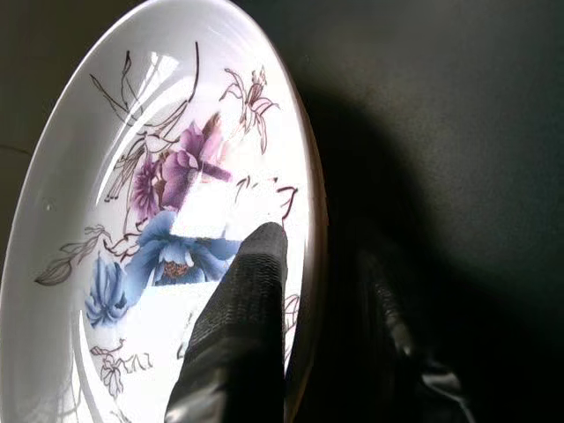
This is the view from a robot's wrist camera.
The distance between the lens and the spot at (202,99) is 0.153 m.
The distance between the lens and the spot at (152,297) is 0.157 m.
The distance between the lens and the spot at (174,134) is 0.166 m.
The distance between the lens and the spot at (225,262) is 0.132 m.
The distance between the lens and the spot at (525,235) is 0.078 m.
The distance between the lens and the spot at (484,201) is 0.085 m.
